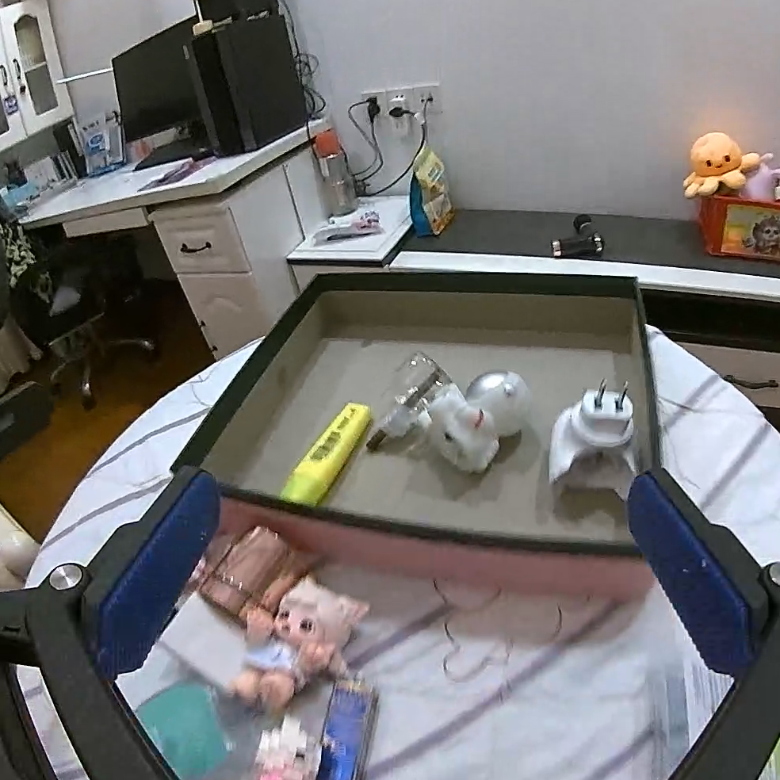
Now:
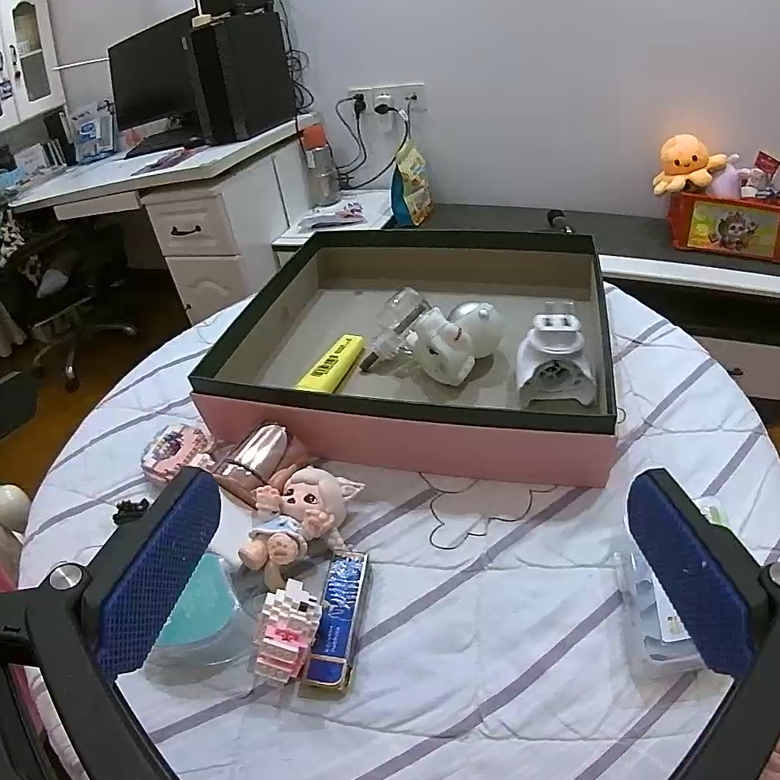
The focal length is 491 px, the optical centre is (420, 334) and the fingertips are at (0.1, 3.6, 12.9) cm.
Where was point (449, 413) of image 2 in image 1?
[465, 537]
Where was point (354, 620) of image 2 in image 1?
[358, 757]
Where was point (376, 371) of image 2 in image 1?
[384, 450]
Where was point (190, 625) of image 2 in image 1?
[183, 761]
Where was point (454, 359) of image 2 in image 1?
[474, 448]
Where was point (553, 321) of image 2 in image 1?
[601, 404]
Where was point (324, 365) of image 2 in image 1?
[324, 446]
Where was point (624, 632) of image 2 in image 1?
[652, 770]
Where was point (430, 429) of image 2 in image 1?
[445, 550]
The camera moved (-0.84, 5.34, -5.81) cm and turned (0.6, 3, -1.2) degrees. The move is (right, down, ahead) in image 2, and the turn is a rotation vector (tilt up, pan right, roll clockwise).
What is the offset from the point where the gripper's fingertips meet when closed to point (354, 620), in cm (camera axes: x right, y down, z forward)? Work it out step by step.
In image 1: (358, 757)
Lens distortion: too large to triangulate
Depth ≈ 21.5 cm
Right of the camera ≈ -3.3 cm
Down from the camera ≈ 14.4 cm
From the fingertips = (right, down, depth) − fingertips = (-3.3, 14.4, 21.5) − (0.1, 3.6, 12.9) = (-3.4, 10.8, 8.6) cm
Would the fingertips close on that exact spot? no
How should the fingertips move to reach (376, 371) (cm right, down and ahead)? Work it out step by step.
In image 1: (384, 450)
Lens distortion: small
Corrected for the turn = (384, 450) rotated by (-0.6, -3, 1.2) degrees = (355, 455)
Parallax in y = 455 − 371 = 84 px
Pixels from centre = 455 − 334 = 121 px
Depth = (focal length × move down − pixels from centre × move ahead) ÷ parallax = (491 × 5.34 − 121 × (-5.81)) ÷ 84 = (2621.94 − (-703.01)) ÷ 84 = 3324.95 ÷ 84 = 39.6 cm
Right of the camera = (x − centre x) × depth ÷ focal length = (376 − 420) × 39.6 ÷ 491 = -3.5 cm
Down from the camera = (y − centre y) × depth ÷ focal length = (371 − 334) × 39.6 ÷ 491 = 3.0 cm
From the fingertips = (right, down, depth) − fingertips = (-3.5, 3.0, 39.6) − (0.1, 3.6, 12.9) = (-3.6, -0.6, 26.7) cm
Would the fingertips close on that exact spot? no
